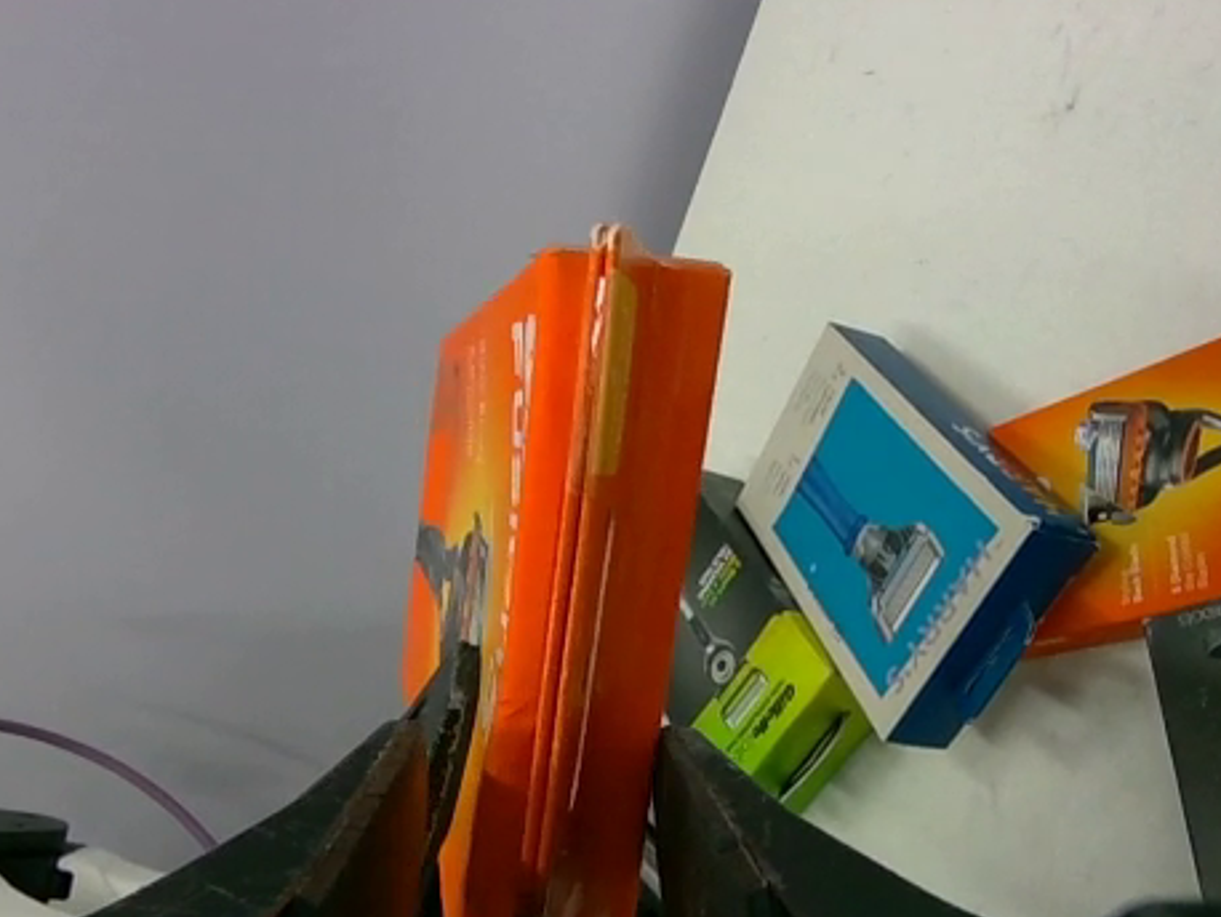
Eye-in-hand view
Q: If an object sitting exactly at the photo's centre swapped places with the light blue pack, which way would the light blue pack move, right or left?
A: Left
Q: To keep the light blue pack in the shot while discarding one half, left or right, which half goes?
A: Left
